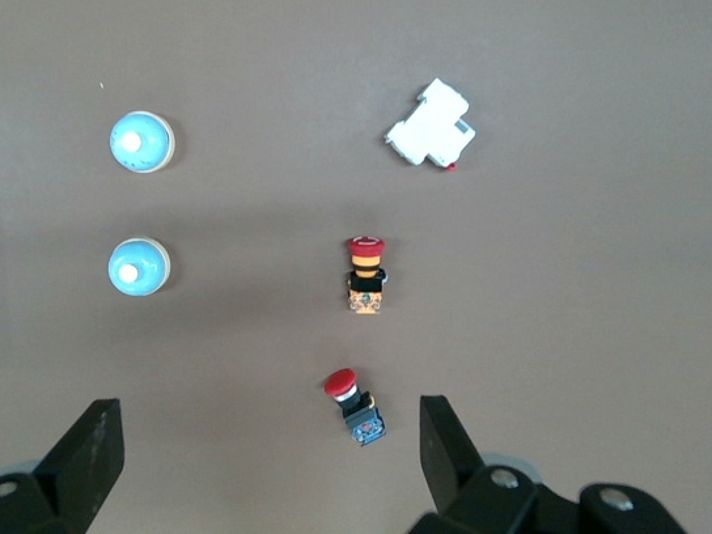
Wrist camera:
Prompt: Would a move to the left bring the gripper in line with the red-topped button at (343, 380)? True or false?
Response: false

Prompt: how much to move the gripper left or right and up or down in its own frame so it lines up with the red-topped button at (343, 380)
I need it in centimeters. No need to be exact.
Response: right by 6 and down by 16

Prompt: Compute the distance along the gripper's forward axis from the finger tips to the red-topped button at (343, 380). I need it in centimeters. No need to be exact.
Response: 37

